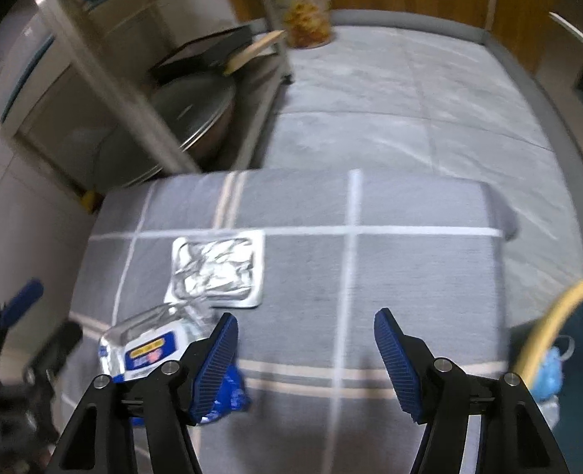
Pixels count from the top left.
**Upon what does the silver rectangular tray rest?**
On the grey striped cloth

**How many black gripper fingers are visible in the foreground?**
Two black gripper fingers are visible.

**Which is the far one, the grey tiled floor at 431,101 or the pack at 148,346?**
Looks like the grey tiled floor.

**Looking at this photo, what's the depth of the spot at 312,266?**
That's 20.9 centimeters.

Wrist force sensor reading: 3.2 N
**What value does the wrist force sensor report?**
The wrist force sensor reports 3.2 N.

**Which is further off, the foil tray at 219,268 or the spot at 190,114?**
The spot at 190,114, by depth.

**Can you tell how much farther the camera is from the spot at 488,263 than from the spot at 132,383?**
About 10.2 centimeters.

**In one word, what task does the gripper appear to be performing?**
Grasping

